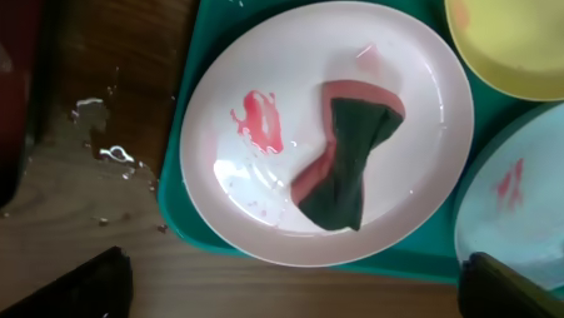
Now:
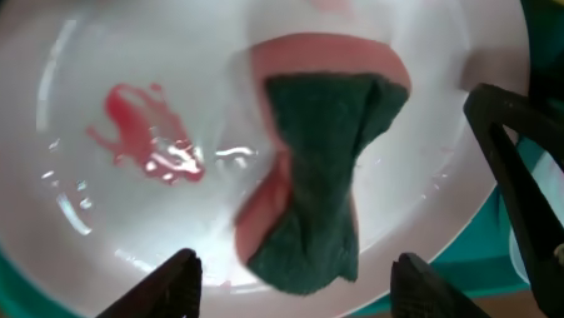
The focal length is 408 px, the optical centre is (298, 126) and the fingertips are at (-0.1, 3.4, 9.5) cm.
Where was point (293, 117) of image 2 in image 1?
[342, 120]
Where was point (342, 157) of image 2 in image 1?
[363, 146]
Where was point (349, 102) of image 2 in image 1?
[372, 117]
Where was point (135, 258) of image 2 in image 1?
[232, 197]
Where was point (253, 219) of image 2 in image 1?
[305, 181]
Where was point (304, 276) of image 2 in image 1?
[331, 216]
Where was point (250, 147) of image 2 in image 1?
[313, 138]
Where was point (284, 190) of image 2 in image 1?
[328, 164]
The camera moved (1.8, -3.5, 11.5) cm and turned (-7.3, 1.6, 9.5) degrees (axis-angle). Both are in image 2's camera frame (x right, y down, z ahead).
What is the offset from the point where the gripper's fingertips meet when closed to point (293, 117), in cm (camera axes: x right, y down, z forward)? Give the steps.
Same point in image 1: (342, 120)
Lens distortion: small
With the camera's turn undone = (342, 120) rotated by (7.3, -1.6, -9.5) degrees = (325, 62)
Disparity in y = 62 - 117 = -55 px
Pixels from centre = 62 - 126 = -64 px
Depth = (focal length × move down - pixels from centre × move ahead) / disparity = (408 × (-3.5) - (-64) × 11.5) / (-55) = (-1428 - (-736)) / (-55) = -692 / (-55) = 12.6 cm
Right of the camera = (x - centre x) × depth / focal length = (293 - 298) × 12.6 / 408 = -0.2 cm
Down from the camera = (y - centre y) × depth / focal length = (117 - 126) × 12.6 / 408 = -0.3 cm
From the fingertips = (right, down, depth) - fingertips = (-0.2, -0.3, 12.6) - (-0.1, 3.4, 9.5) = (-0.1, -3.7, 3.1) cm
Between the fingers? no
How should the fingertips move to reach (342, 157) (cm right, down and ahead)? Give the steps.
Same point in image 1: (363, 146)
Lens distortion: small
With the camera's turn undone = (363, 146) rotated by (7.3, -1.6, -9.5) degrees = (350, 84)
Disparity in y = 84 - 157 = -73 px
Pixels from centre = 84 - 126 = -42 px
Depth = (focal length × move down - pixels from centre × move ahead) / disparity = (408 × (-3.5) - (-42) × 11.5) / (-73) = (-1428 - (-483)) / (-73) = -945 / (-73) = 12.9 cm
Right of the camera = (x - centre x) × depth / focal length = (342 - 298) × 12.9 / 408 = 1.4 cm
Down from the camera = (y - centre y) × depth / focal length = (157 - 126) × 12.9 / 408 = 1.0 cm
From the fingertips = (right, down, depth) - fingertips = (1.4, 1.0, 12.9) - (-0.1, 3.4, 9.5) = (1.5, -2.4, 3.4) cm
Between the fingers? no
